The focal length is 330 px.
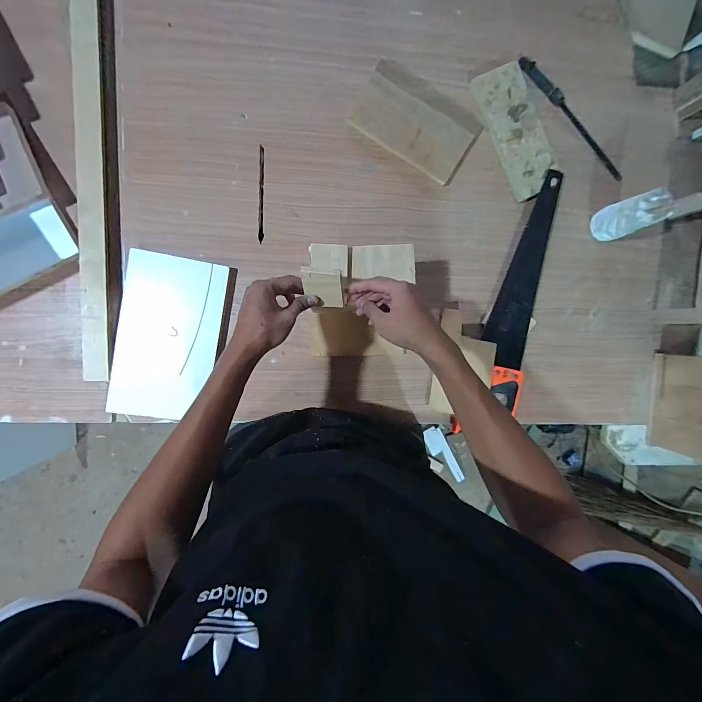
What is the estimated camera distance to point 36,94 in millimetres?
558

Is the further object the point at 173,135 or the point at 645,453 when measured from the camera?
the point at 645,453

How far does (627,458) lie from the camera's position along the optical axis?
69.7cm

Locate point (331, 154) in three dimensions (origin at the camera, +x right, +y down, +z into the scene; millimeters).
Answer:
(-37, -361, 609)

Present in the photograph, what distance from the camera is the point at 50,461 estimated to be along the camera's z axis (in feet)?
4.182

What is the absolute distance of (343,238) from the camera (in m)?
0.632

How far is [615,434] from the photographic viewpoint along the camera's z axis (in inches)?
27.63

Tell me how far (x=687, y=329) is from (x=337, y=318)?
734 millimetres

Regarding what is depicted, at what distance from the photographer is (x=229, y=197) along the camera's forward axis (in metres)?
0.600

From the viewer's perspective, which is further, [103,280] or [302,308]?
[103,280]

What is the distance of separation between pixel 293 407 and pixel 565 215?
25.60 inches

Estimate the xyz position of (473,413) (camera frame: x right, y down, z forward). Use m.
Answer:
(0.145, 0.073, 0.390)

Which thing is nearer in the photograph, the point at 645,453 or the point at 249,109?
the point at 249,109

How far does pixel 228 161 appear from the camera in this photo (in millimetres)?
594

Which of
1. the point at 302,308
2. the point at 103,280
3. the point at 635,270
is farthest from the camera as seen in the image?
the point at 635,270

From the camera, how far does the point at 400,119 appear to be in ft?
1.977

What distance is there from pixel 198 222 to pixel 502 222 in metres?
0.571

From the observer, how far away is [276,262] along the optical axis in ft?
2.001

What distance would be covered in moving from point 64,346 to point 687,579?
1.912m

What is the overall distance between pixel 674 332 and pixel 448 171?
1.972ft

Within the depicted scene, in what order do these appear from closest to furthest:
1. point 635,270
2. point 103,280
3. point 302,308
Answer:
1. point 302,308
2. point 103,280
3. point 635,270

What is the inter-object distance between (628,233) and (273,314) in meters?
0.661

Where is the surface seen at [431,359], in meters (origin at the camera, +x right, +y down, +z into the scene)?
(0.098, 0.010, 0.402)
